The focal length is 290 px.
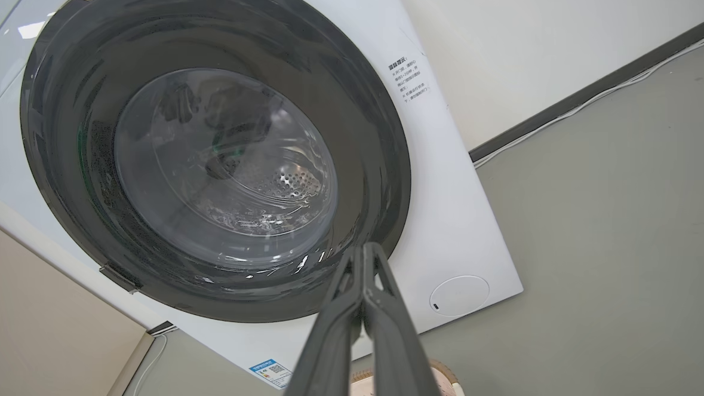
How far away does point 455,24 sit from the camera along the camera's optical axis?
2.908 ft

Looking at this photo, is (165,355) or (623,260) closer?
(623,260)

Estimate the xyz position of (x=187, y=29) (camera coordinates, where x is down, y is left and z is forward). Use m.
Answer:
(-0.178, 0.175, 0.329)

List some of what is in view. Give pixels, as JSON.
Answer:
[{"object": "basket", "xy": [448, 383]}]

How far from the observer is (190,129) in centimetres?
41.8

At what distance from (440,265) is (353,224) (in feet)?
0.58

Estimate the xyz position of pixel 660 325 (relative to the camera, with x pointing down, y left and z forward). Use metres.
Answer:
(0.181, -0.444, 0.378)

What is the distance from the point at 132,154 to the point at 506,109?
1044mm

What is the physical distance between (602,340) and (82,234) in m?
0.80

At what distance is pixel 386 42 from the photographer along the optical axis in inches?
13.60

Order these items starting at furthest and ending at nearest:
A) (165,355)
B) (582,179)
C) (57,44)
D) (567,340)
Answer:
(165,355), (582,179), (567,340), (57,44)

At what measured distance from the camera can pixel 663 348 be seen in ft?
1.17

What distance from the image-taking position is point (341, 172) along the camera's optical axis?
1.361 feet

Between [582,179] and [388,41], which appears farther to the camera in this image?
[582,179]

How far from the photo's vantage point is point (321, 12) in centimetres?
33.3

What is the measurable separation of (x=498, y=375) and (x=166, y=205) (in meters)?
0.60

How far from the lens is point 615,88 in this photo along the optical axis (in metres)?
0.88

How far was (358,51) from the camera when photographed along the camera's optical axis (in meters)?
0.33
